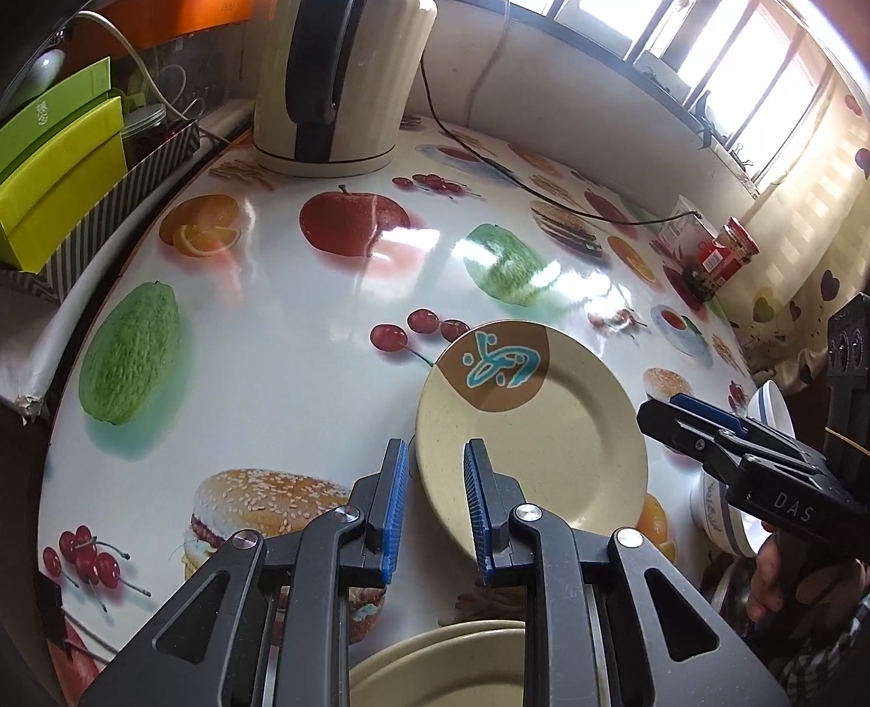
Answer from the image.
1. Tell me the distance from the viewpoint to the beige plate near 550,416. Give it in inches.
7.1 in
